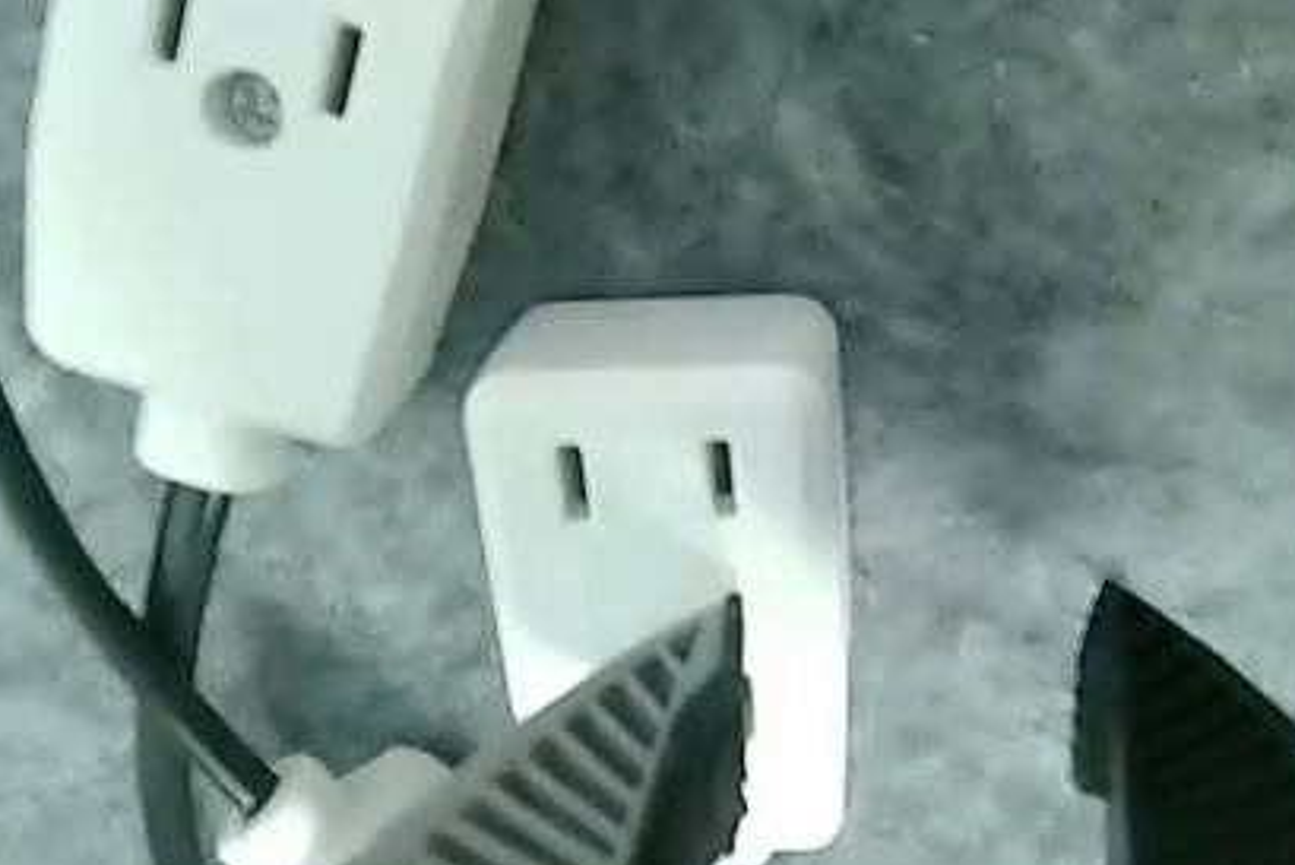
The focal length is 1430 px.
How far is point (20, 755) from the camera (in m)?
0.159
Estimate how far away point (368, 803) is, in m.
0.143
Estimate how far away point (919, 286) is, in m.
0.132
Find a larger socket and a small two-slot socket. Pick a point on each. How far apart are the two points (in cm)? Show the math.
Larger socket: pixel (286, 58), depth ≈ 11.0 cm
Small two-slot socket: pixel (663, 495), depth ≈ 12.3 cm
Gap in the image plane ≈ 4.4 cm
Depth gap = 12.3 − 11.0 = 1.3 cm
Straight-line distance = √(gap in the image plane² + depth gap²) = √(4.4² + 1.3²) = 4.6 cm
